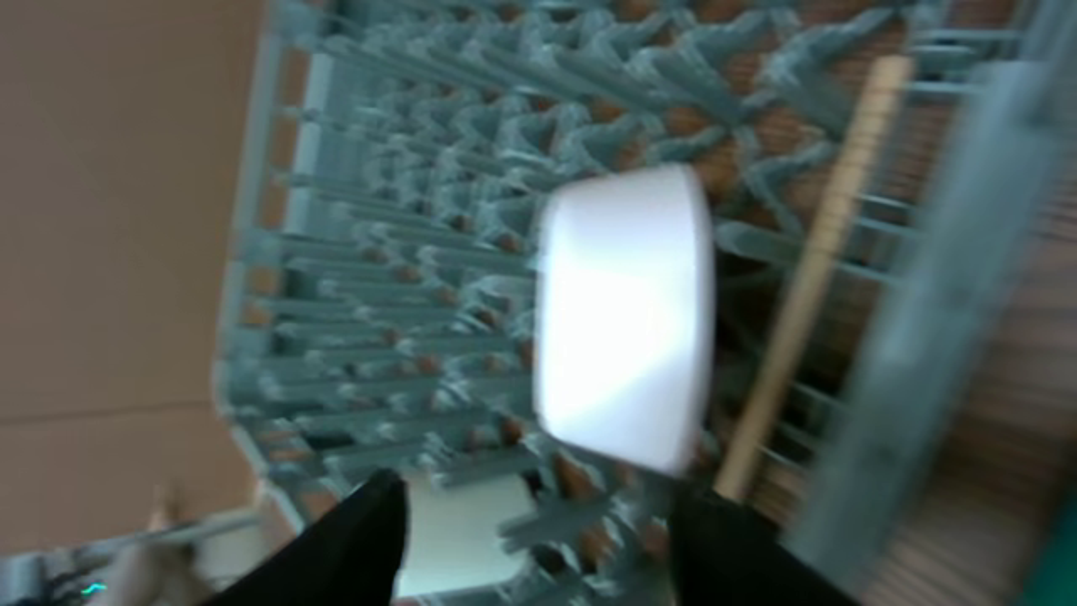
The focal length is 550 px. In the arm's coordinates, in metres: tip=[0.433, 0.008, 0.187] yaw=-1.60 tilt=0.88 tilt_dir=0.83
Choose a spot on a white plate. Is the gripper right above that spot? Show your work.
White plate: at (626, 285)
Where the gripper would land: (819, 410)
Error right in the picture ≈ -0.040 m
Error up in the picture ≈ 0.047 m
Picture right, in the arm's axes = (cos(yaw), sin(yaw)) = (cos(-1.60), sin(-1.60)) = (-0.029, -1.000)
Picture up, in the arm's axes = (-sin(yaw), cos(yaw)) = (1.000, -0.029)
Move = error right * picture right + error up * picture up = -0.040 * (-0.029, -1.000) + 0.047 * (1.000, -0.029) = (0.048, 0.039) m
Target = tip + move = (0.433, 0.008) + (0.048, 0.039) = (0.481, 0.047) m
Distance to move = sqrt(0.048^2 + 0.039^2) = 0.062 m
Lined up (within 0.02 m)? 0.062 >= 0.02, so no
